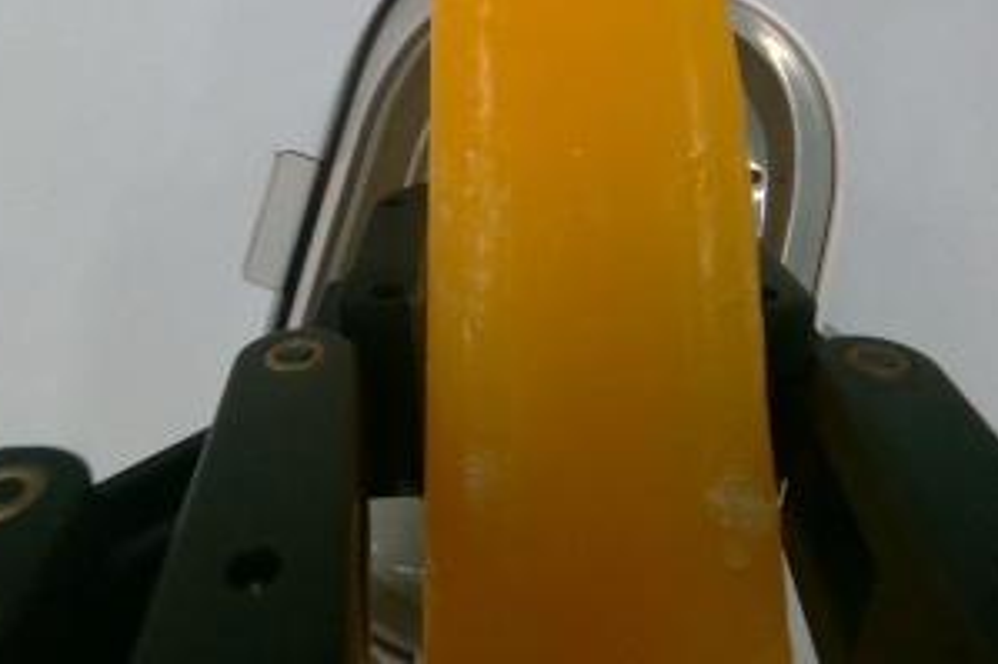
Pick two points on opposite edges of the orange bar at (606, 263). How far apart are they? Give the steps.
True span ~ 3.3 cm
Edges: (432, 263), (756, 263)
Span in the image = 756 - 432 = 324 px
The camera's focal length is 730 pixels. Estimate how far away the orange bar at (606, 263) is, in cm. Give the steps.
Depth = focal length * true span / span in the image = 730 * 3.3 / 324 = 7.4 cm
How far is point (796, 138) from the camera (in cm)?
17.1
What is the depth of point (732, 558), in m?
0.070
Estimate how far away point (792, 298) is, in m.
0.083
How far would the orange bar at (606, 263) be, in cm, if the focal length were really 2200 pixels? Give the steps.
Depth = focal length * true span / span in the image = 2200 * 3.3 / 324 = 22.4 cm
